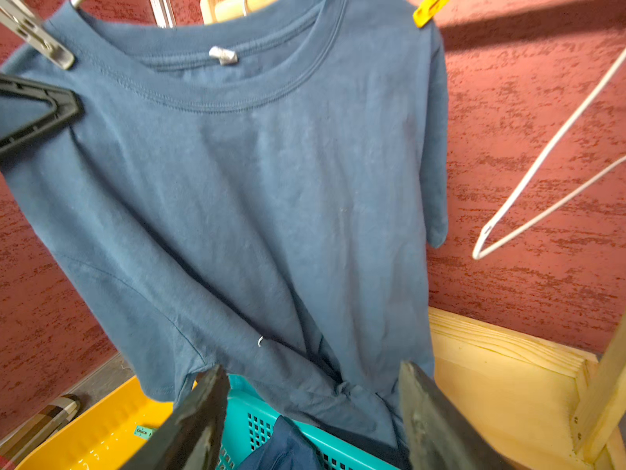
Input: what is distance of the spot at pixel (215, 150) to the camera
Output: 0.216 meters
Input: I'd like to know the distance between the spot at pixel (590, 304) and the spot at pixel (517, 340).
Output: 0.128 meters
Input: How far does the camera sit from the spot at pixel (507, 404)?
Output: 0.420 meters
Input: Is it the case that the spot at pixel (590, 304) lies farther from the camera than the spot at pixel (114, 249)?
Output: yes
